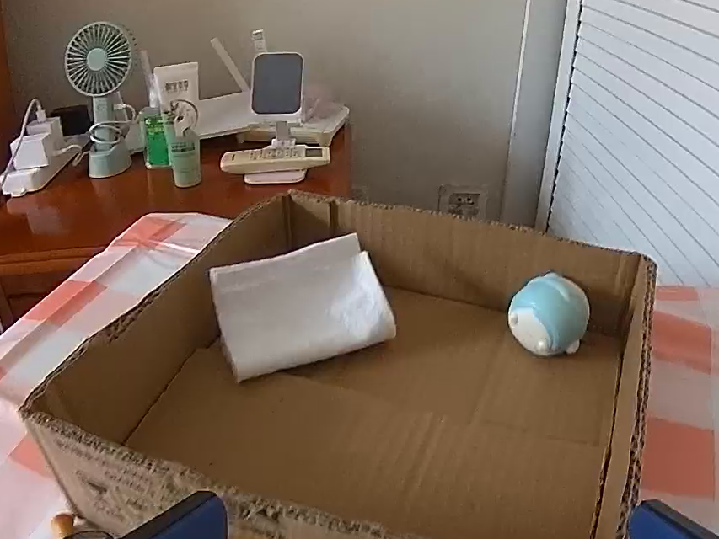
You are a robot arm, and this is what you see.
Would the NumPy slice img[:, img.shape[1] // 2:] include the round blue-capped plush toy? yes
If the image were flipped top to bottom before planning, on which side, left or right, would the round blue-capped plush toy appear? right
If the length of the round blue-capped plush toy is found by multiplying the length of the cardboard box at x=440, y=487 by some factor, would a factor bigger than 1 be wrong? yes
